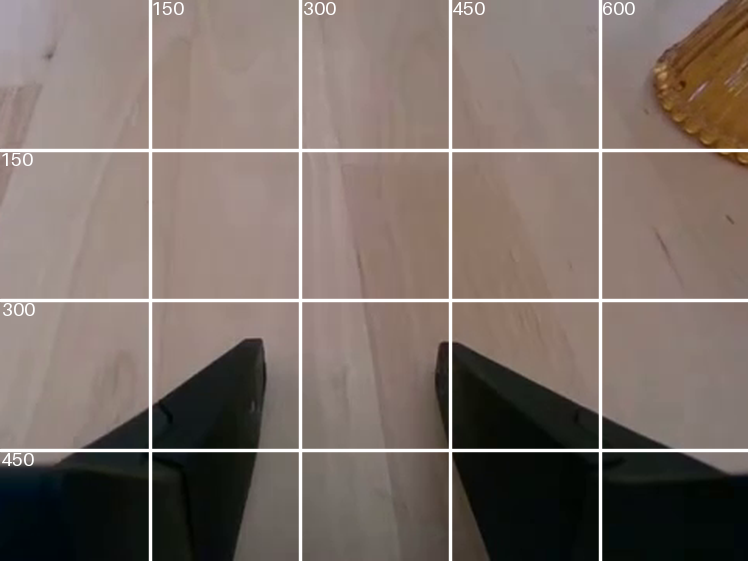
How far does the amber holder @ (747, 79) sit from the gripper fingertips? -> about 148 mm
